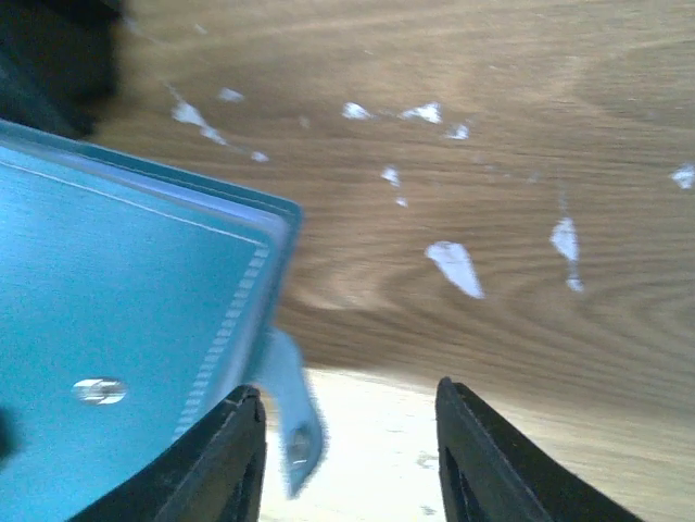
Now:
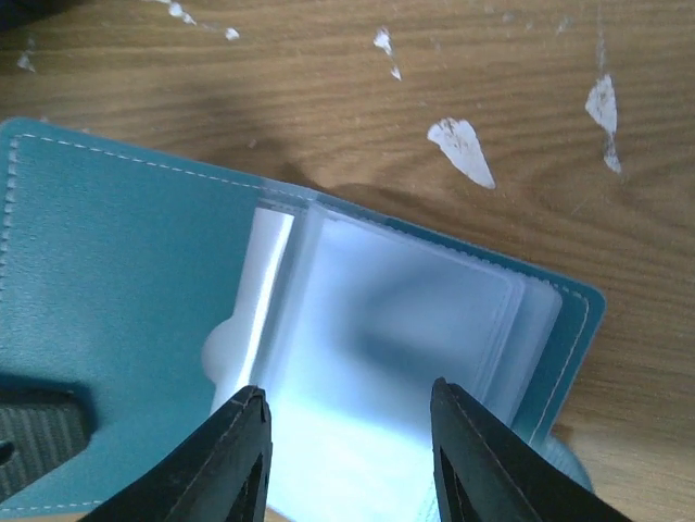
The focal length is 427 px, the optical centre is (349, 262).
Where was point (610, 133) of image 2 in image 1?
[571, 261]
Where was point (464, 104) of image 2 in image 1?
[457, 231]
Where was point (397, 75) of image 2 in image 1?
[402, 203]
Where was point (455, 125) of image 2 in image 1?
[450, 247]
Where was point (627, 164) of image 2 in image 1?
[584, 286]
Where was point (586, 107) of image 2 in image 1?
[552, 240]
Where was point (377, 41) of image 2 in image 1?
[385, 175]
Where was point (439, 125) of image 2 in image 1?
[436, 245]
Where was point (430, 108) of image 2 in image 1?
[429, 231]
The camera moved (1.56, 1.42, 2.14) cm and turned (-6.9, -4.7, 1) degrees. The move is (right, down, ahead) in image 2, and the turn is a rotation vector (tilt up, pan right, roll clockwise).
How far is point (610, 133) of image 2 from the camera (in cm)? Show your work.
Same point in image 1: (571, 261)
Lens distortion: small
Without the rotation = (571, 261) rotated by (6.9, 4.7, -1) degrees = (619, 204)
Disparity in y = 204 - 133 = 71 px
Pixels from centre = 204 - 262 = -58 px
Depth = (focal length * move down - pixels from centre * move ahead) / disparity = (427 * 1.42 - (-58) * 2.14) / 71 = (606.34 - (-124.12)) / 71 = 730.46 / 71 = 10.3 cm
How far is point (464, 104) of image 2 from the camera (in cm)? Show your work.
Same point in image 1: (457, 231)
Lens distortion: small
Without the rotation = (457, 231) rotated by (6.9, 4.7, -1) degrees = (496, 175)
Disparity in y = 175 - 104 = 71 px
Pixels from centre = 175 - 262 = -87 px
Depth = (focal length * move down - pixels from centre * move ahead) / disparity = (427 * 1.42 - (-87) * 2.14) / 71 = (606.34 - (-186.18)) / 71 = 792.52 / 71 = 11.2 cm
